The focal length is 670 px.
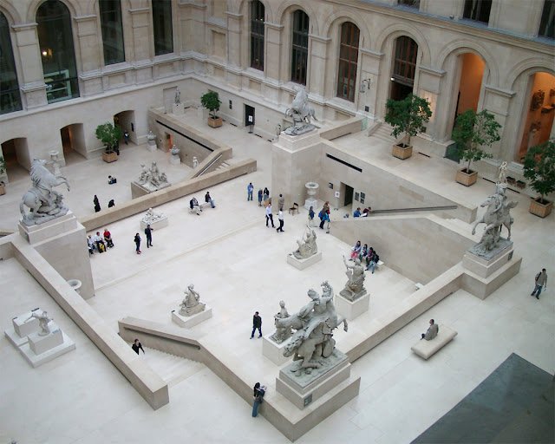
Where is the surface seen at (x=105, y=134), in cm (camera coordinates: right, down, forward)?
(-1016, -514, 3947)

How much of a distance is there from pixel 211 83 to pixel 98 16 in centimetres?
833

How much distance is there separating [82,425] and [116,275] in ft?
38.0

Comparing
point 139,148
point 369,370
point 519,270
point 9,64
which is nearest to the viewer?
point 369,370

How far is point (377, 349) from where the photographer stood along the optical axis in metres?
20.9

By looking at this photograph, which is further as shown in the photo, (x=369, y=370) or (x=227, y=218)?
(x=227, y=218)

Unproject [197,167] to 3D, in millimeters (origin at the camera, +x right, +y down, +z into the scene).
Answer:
(-4508, -3046, 37594)

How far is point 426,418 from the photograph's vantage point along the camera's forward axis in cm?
1830

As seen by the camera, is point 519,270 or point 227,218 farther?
point 227,218

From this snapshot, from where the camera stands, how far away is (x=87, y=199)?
36656 millimetres

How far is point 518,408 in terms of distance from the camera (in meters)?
15.0

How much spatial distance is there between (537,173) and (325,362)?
14.5 meters

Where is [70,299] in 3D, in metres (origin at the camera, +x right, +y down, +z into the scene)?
(-6.66, 2.50, 21.53)

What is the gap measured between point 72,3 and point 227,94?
421 inches

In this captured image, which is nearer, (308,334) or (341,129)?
(308,334)

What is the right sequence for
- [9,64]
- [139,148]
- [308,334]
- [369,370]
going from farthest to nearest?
[139,148] → [9,64] → [369,370] → [308,334]

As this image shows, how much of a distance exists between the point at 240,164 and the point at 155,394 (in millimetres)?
20215

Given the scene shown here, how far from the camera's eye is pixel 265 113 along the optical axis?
133 feet

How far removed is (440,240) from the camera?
88.1ft

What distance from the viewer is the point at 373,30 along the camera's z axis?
109 feet

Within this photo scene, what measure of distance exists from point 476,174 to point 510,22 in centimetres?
668

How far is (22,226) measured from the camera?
24.0m

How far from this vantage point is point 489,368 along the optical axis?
66.1 feet
